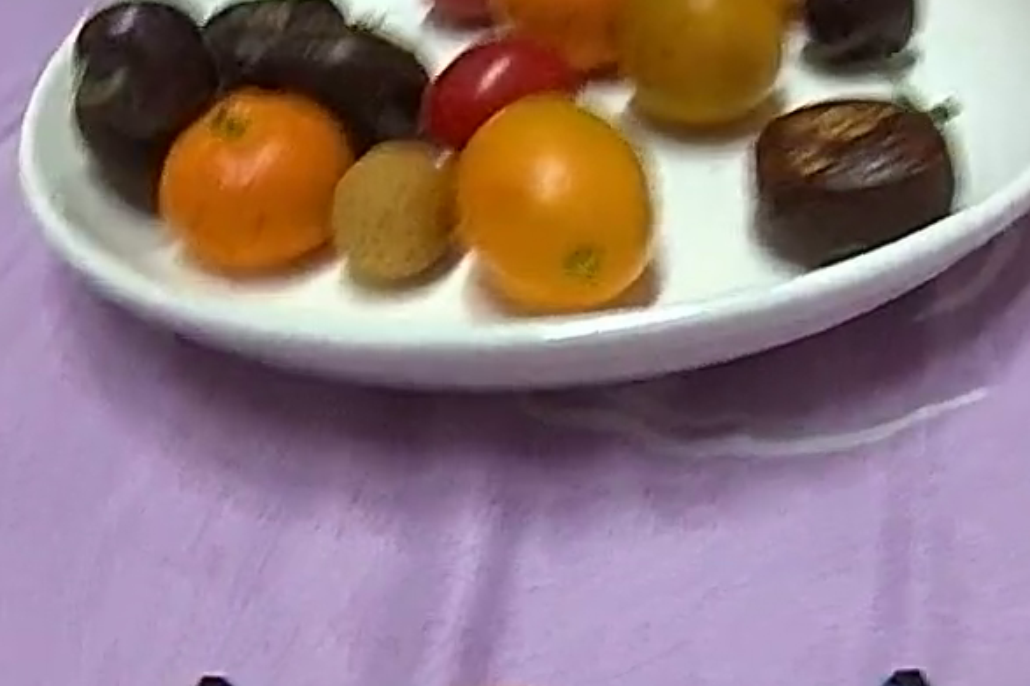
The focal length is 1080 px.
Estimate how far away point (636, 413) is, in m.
0.186
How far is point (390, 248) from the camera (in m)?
0.195
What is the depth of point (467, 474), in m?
0.181
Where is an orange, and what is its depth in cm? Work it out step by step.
Location: (548, 185)
Edge pixels: (459, 209), (652, 197)
Apparent span = √((652 − 459)² + (209 − 197)²) = 193 px
Physical span ≈ 3.3 cm
Depth = focal length × physical span / apparent span = 1080 × 3.3 / 193 = 18.5 cm
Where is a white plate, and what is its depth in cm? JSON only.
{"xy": [1016, 42], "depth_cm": 22.6}
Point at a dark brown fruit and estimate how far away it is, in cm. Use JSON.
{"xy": [850, 176], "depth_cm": 18.0}
